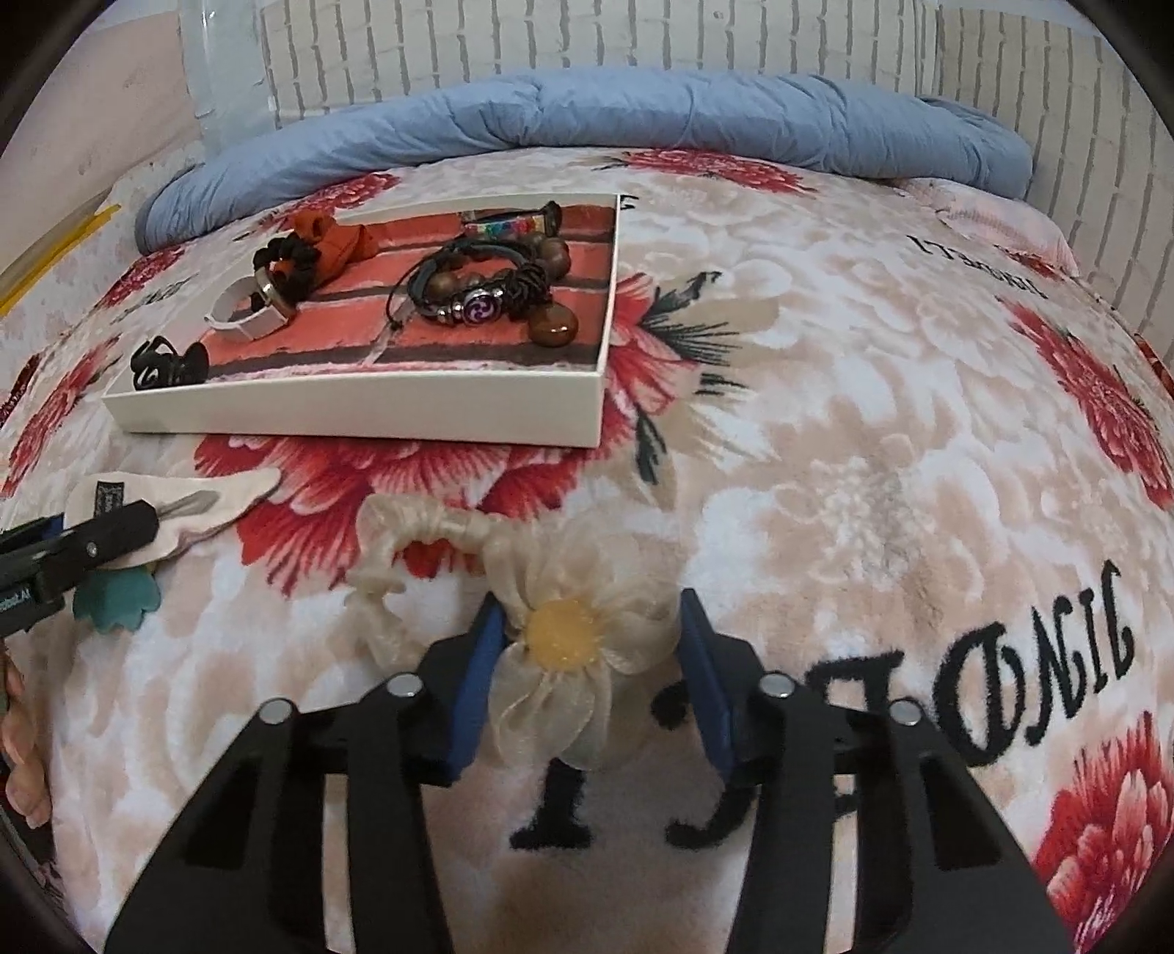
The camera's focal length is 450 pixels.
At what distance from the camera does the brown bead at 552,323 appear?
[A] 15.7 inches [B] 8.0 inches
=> B
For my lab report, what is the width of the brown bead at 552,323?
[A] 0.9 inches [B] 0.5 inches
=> A
